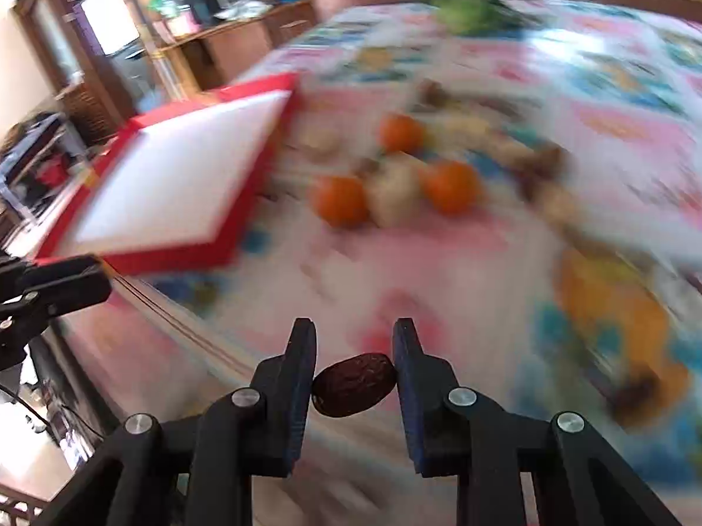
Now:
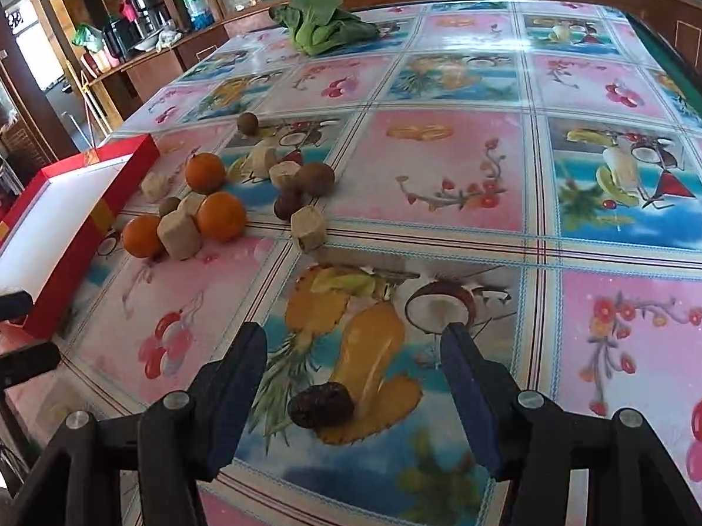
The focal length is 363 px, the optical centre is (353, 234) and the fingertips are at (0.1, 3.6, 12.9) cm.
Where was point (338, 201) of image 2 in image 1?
[571, 187]
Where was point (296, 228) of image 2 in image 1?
[552, 209]
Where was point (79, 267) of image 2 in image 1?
[235, 225]
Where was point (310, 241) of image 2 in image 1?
[562, 223]
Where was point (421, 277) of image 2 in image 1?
[667, 270]
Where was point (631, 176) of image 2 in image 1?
out of view
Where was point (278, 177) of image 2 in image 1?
[514, 152]
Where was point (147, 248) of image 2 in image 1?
[346, 213]
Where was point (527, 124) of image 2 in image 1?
[699, 137]
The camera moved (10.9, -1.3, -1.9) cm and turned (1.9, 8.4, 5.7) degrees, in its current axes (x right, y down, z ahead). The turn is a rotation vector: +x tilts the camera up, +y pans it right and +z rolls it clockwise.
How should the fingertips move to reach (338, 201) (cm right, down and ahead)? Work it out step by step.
Match in image 1: (571, 187)
Lens distortion: too large to triangulate
Estimated depth ≈ 22.9 cm
Right of the camera = (x - centre x) · depth / focal length = (338 - 353) · 22.9 / 363 = -0.9 cm
Down from the camera = (y - centre y) · depth / focal length = (201 - 234) · 22.9 / 363 = -2.1 cm
From the fingertips = (right, down, depth) - fingertips = (-0.9, -2.1, 22.9) - (0.1, 3.6, 12.9) = (-1.0, -5.7, 10.0) cm
Between the fingers? no
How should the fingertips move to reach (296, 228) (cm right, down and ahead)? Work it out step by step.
Match in image 1: (552, 209)
Lens distortion: too large to triangulate
Estimated depth ≈ 20.2 cm
Right of the camera = (x - centre x) · depth / focal length = (296 - 353) · 20.2 / 363 = -3.2 cm
Down from the camera = (y - centre y) · depth / focal length = (228 - 234) · 20.2 / 363 = -0.3 cm
From the fingertips = (right, down, depth) - fingertips = (-3.2, -0.3, 20.2) - (0.1, 3.6, 12.9) = (-3.3, -3.9, 7.3) cm
Between the fingers? no
